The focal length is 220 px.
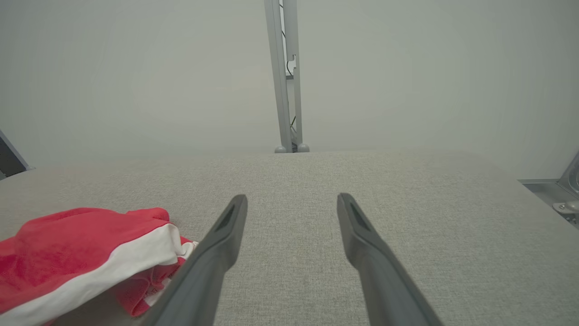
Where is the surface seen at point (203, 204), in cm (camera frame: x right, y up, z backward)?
(-11.8, -3.3, -30.9)

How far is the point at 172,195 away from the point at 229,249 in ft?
0.967

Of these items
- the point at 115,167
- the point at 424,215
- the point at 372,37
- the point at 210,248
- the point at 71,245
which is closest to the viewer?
the point at 210,248

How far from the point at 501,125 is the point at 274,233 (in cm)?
81.5

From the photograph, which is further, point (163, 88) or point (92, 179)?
point (163, 88)

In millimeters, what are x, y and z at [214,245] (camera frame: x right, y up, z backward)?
(-25, -22, -76)

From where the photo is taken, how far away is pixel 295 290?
0.658 feet

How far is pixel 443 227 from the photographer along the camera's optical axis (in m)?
0.251

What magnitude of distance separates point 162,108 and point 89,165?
0.284 metres

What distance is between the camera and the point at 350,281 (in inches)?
8.01

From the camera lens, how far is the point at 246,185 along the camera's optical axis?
342mm

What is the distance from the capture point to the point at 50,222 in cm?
18.4

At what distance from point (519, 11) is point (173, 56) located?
2.887 feet

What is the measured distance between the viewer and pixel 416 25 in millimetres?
534

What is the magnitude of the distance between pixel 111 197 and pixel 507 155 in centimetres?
107.7

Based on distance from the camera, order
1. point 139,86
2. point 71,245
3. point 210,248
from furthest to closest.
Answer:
point 139,86, point 71,245, point 210,248

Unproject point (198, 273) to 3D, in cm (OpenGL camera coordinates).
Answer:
(-2.6, -2.7, -6.5)

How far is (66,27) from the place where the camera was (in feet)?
1.811

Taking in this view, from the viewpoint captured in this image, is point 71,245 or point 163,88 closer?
point 71,245

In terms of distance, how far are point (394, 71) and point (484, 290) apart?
0.578 m

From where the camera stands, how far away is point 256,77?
24.52 inches

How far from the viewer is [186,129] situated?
28.10 inches

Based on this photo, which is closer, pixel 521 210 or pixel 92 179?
pixel 521 210
